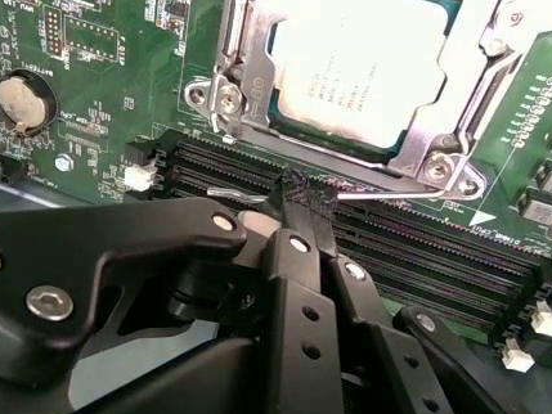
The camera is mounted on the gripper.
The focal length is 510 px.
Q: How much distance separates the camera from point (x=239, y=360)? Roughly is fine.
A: Approximately 83 millimeters
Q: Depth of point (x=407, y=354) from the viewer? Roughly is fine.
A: Approximately 96 millimeters
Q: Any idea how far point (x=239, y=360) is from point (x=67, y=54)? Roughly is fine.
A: Approximately 142 millimeters
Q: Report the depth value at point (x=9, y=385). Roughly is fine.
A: Approximately 65 millimeters
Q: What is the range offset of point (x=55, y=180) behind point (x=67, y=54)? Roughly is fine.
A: Approximately 33 millimeters
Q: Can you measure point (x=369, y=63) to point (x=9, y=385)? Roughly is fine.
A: Approximately 121 millimeters
